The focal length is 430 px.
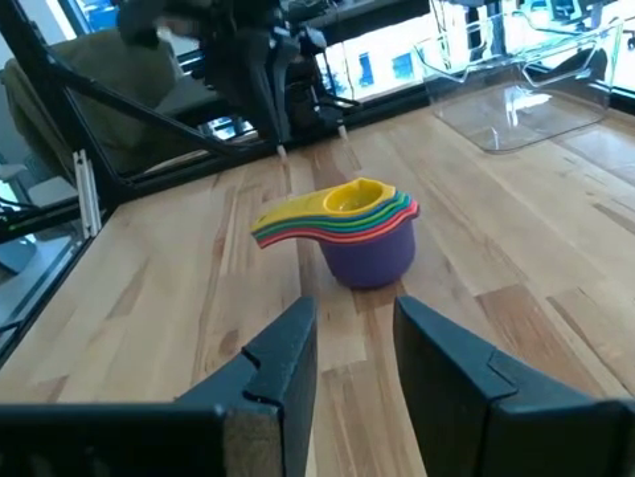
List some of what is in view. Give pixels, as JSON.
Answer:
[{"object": "clear basket", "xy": [523, 80]}]

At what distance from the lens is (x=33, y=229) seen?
790 millimetres

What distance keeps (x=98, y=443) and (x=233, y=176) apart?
0.693 m

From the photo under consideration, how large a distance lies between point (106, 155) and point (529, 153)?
65.4 cm

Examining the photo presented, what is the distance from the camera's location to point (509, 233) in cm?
37.3

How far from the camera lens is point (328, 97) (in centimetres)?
73.5

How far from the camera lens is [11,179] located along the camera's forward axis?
1678mm

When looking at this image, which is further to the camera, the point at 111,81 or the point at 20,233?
the point at 111,81

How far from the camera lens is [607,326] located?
0.878 ft

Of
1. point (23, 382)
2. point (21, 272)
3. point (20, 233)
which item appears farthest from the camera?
point (21, 272)

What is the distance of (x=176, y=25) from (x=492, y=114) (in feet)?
1.174

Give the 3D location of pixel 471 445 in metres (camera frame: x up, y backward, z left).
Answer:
(-0.032, -0.065, -0.023)

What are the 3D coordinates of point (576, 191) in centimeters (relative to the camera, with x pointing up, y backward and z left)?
(4.4, -39.7, -24.2)

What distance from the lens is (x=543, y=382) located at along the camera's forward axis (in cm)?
6.4

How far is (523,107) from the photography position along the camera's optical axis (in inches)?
18.86

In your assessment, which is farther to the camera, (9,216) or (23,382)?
(9,216)

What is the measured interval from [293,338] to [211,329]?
32.4 centimetres

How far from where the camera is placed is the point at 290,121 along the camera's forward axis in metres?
0.722
